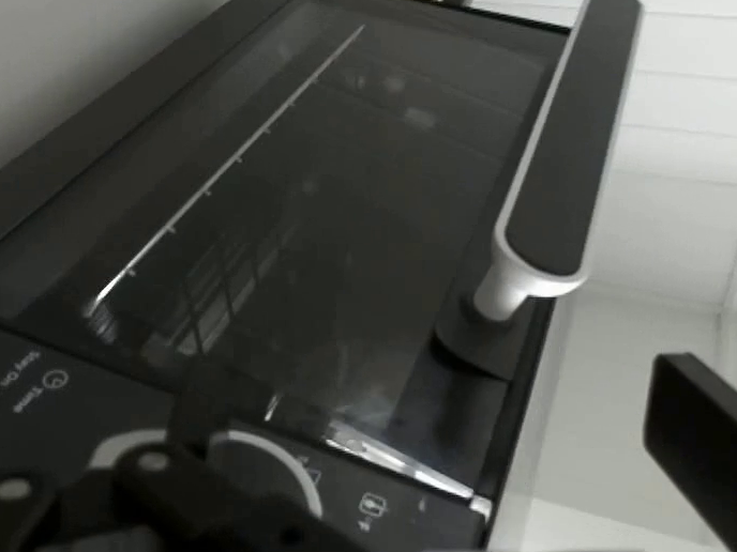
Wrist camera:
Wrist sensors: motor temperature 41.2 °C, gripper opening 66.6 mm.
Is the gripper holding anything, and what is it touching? It doesn't appear to be holding anything, and it's hard to tell from this view whether it is touching the appliance.
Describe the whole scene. A dark toaster oven with a glass door and a thick grey handle is seen at a tilt, with a metal rack visible through the glass. Part of a control panel with a dial and small printed symbols is at the lower left, partly covered by black gripper parts. The surroundings are pale, with white panels on the right.
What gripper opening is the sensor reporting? 66.6 mm
How far is the point at <6, 371> from me, looking through this camera in metres? 0.191 m.
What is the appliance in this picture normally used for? It is normally used for baking, toasting or heating food.
Estimate how far from the lens the oven door at <295, 210> is. I need it in metres. 0.269 m.
